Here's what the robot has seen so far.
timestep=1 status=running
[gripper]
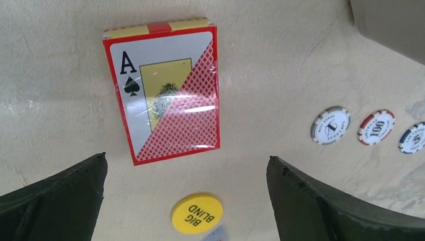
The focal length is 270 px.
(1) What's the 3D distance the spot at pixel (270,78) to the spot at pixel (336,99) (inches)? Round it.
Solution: Roughly 3 in
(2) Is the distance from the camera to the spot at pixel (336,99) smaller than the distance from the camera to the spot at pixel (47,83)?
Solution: No
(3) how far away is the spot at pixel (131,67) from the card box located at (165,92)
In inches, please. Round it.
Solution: Roughly 1 in
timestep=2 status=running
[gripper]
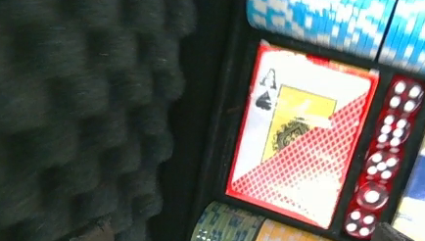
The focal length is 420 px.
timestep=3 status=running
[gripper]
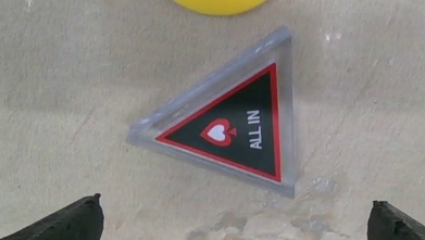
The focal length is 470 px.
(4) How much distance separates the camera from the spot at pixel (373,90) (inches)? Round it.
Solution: Roughly 7 in
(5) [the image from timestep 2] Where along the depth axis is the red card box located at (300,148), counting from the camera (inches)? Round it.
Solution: Roughly 9 in
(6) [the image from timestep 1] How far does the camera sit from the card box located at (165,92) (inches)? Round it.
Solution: Roughly 7 in
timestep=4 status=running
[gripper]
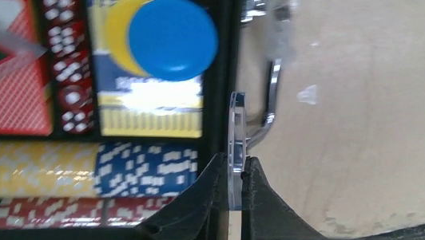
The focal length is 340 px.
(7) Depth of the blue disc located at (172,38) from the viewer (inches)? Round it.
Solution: Roughly 8 in
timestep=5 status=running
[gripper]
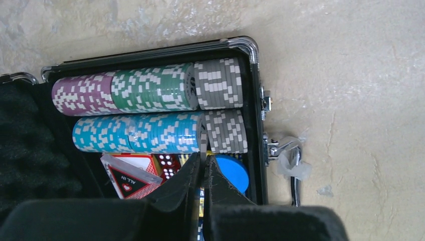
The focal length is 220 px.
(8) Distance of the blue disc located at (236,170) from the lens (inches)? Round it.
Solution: Roughly 8 in
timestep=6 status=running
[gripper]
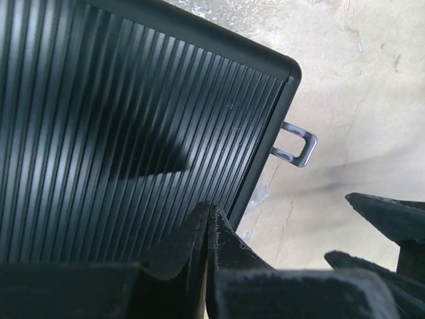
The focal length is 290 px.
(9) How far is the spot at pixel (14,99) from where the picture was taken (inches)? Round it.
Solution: Roughly 5 in
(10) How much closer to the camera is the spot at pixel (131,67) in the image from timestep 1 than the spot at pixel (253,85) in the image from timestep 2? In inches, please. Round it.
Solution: 3 in
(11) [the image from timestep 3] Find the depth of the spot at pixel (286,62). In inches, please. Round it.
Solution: Roughly 7 in
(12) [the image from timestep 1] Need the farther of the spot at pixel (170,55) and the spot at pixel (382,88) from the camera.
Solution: The spot at pixel (382,88)
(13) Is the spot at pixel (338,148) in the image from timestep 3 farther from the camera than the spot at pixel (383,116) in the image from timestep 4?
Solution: No
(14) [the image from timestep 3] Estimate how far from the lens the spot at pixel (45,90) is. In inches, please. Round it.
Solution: Roughly 7 in
